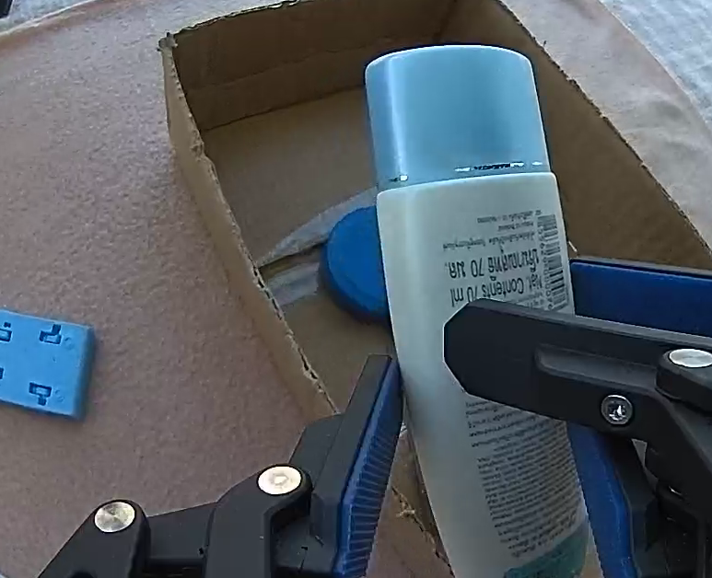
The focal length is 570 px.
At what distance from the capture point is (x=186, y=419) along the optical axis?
210 millimetres

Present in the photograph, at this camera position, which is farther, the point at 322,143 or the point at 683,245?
the point at 322,143

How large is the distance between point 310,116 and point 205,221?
7.9 cm

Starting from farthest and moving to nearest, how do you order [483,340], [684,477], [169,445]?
1. [169,445]
2. [483,340]
3. [684,477]

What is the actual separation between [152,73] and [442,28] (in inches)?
6.34

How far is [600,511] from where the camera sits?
0.259 ft

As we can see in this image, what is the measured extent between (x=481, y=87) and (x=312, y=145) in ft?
0.539

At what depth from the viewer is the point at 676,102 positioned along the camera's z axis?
1.146 ft

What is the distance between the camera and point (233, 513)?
3.05 inches

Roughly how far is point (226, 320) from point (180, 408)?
41 millimetres

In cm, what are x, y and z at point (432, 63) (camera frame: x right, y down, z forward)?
(1.5, -4.8, 11.5)

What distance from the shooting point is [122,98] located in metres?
0.266

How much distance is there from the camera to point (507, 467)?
11.2 cm

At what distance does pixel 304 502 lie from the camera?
8.1 centimetres

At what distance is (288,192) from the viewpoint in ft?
0.836

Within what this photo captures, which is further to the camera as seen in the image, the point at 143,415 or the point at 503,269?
the point at 143,415

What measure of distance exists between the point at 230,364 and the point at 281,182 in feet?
0.284

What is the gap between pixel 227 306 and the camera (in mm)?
233

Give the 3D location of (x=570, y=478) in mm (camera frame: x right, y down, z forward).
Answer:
(46, 44, 116)

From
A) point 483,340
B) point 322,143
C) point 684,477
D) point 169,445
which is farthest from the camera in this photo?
point 322,143

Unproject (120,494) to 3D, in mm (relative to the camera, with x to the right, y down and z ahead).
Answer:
(-92, 78, 193)

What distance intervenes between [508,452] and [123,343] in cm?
16.5

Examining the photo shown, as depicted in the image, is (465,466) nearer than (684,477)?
No
